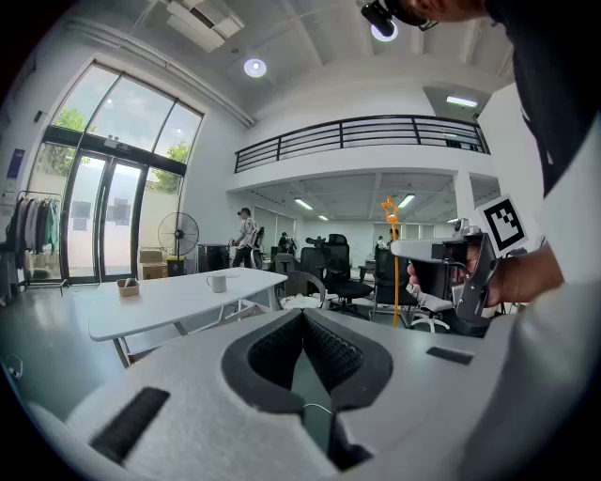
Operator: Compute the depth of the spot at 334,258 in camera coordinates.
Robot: 2.12 m
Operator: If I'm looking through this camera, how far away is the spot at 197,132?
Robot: 2.85 m
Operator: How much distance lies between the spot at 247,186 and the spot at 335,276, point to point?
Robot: 3.22 m
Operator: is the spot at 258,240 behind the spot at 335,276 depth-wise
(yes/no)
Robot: yes
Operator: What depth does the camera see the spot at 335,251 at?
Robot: 2.16 m
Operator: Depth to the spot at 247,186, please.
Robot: 3.56 m
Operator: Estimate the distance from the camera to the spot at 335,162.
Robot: 2.54 m
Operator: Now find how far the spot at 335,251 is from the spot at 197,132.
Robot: 4.68 m
